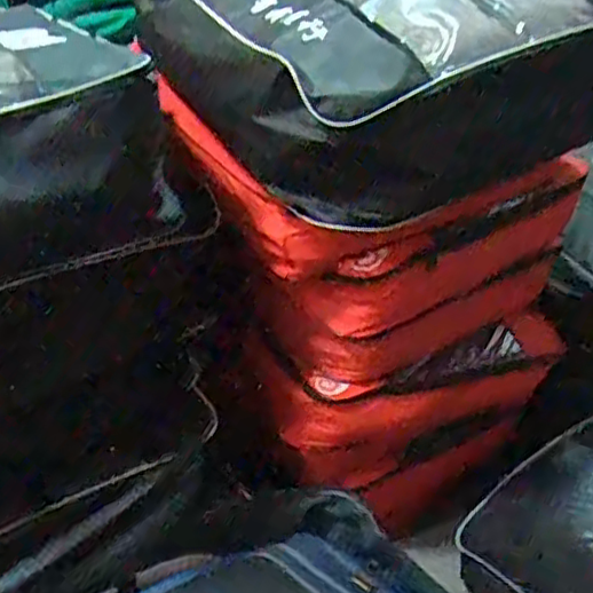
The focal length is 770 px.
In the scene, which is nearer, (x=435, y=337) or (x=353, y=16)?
(x=353, y=16)

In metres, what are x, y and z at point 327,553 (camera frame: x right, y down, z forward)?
(0.041, 0.336, 1.001)

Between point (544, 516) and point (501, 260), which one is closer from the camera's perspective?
point (501, 260)

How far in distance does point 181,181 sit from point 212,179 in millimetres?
80

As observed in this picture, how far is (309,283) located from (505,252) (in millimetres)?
319

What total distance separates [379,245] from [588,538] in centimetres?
67.8

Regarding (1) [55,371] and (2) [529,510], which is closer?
(1) [55,371]

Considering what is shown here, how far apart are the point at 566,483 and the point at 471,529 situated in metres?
0.192

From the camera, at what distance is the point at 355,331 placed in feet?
3.776

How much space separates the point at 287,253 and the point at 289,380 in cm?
23.7

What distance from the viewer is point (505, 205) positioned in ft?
3.732

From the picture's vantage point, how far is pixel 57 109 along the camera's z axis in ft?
2.880

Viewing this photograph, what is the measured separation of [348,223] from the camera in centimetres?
98.8

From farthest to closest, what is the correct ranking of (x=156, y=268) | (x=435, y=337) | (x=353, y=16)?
1. (x=435, y=337)
2. (x=156, y=268)
3. (x=353, y=16)

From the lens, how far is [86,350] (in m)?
1.082

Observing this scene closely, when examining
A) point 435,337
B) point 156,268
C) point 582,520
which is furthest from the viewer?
point 582,520

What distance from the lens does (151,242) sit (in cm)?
104.5

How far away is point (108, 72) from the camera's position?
0.860 m

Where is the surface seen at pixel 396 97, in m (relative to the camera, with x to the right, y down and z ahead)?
(0.117, -0.233, 0.905)

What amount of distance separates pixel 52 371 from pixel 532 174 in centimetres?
73.6

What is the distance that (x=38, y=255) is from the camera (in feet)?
3.227

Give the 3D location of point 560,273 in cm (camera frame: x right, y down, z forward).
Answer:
(44.1, -3.9, 129.5)

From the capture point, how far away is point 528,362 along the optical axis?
1344mm
